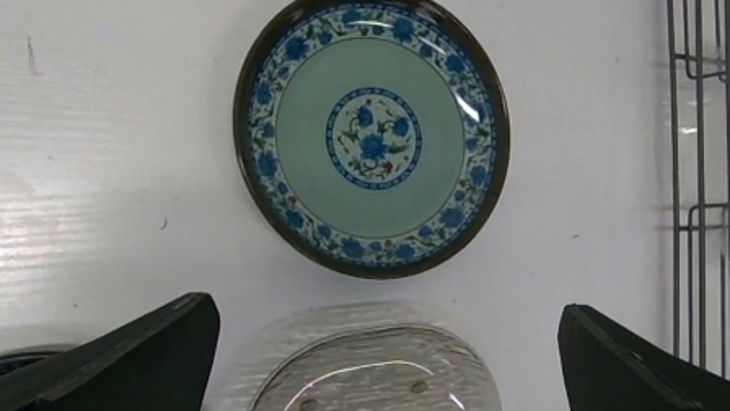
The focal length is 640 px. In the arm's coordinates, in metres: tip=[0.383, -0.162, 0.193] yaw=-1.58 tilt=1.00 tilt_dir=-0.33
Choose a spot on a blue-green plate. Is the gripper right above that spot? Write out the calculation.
Blue-green plate: at (372, 128)
Where the gripper would land: (239, 288)
Offset right in the picture ≈ 0.066 m
Offset up in the picture ≈ 0.084 m
Picture right, in the arm's axes = (cos(yaw), sin(yaw)) = (cos(-1.58), sin(-1.58)) = (-0.009, -1.000)
Picture up, in the arm's axes = (-sin(yaw), cos(yaw)) = (1.000, -0.009)
Move = offset right × picture right + offset up × picture up = 0.066 × (-0.009, -1.000) + 0.084 × (1.000, -0.009) = (0.083, -0.067) m
Goal = tip + move = (0.383, -0.162) + (0.083, -0.067) = (0.466, -0.229) m
Distance to move = √(0.083² + (-0.067)²) = 0.107 m
Lined up (within 0.02 m)? 0.107 ≥ 0.02, so no
